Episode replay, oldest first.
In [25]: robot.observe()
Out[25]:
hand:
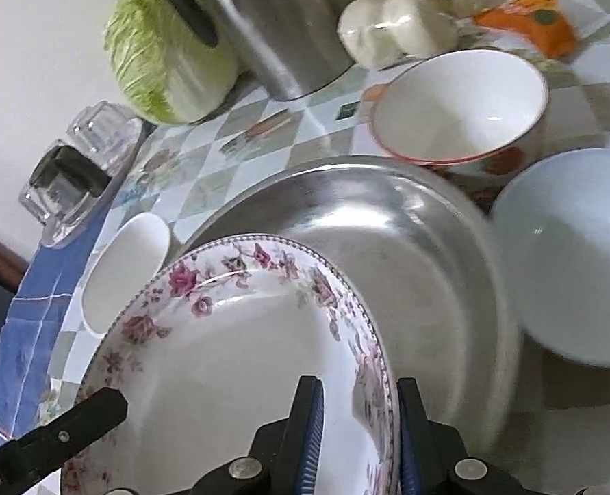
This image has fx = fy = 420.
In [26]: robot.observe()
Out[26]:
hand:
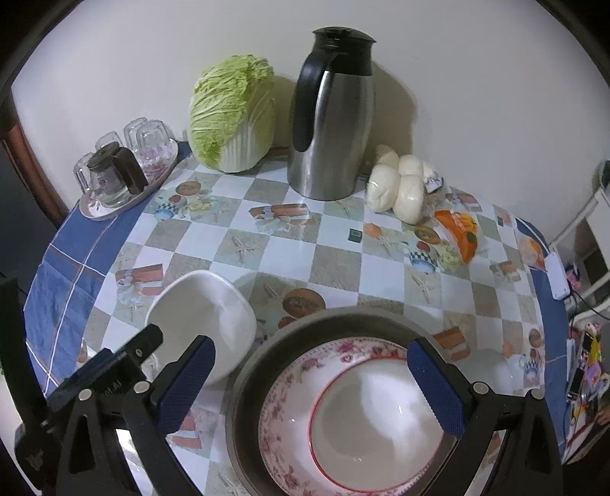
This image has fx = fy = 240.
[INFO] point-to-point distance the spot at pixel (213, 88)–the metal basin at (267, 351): 13.4 inches
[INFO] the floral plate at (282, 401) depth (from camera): 7.5 inches
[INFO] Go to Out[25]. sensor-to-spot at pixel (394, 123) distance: 10.7 inches
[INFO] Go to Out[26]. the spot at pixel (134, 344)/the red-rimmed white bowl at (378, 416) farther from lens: The red-rimmed white bowl at (378, 416)
